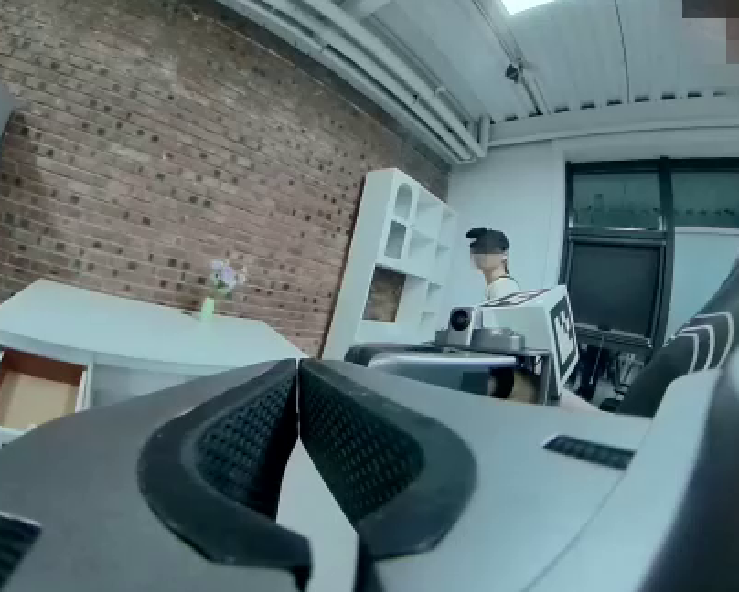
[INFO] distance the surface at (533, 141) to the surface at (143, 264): 3.50 meters
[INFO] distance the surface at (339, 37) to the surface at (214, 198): 1.32 meters
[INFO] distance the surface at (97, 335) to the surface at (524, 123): 3.62 meters
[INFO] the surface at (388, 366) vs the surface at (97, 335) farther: the surface at (97, 335)
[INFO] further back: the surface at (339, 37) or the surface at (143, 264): the surface at (339, 37)
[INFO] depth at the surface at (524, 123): 2.43 meters
